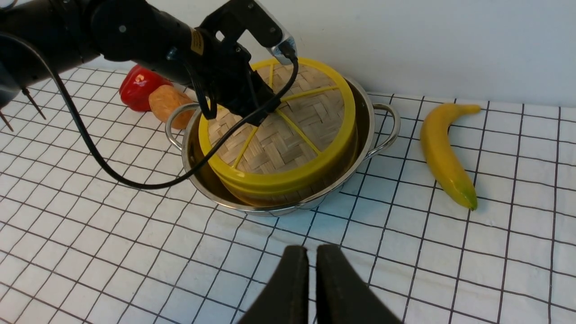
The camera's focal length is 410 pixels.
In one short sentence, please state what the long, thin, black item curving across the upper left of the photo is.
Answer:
It is a cable attached to the black device.
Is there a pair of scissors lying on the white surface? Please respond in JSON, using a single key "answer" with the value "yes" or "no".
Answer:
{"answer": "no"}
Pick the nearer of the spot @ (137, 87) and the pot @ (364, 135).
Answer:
The pot.
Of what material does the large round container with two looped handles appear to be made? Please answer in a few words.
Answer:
Shiny, silver-coloured metal.
